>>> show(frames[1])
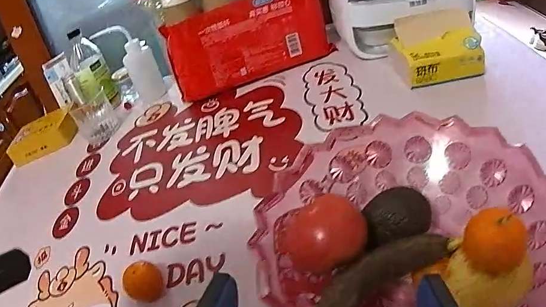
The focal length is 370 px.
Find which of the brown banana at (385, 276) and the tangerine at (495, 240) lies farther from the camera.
the brown banana
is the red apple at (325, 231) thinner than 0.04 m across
no
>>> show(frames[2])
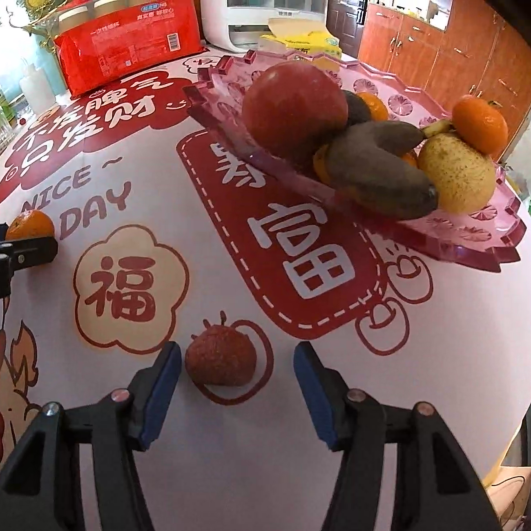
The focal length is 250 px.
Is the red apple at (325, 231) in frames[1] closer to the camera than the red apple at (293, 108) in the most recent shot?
no
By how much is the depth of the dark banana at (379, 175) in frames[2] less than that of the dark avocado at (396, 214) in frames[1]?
0.244 m
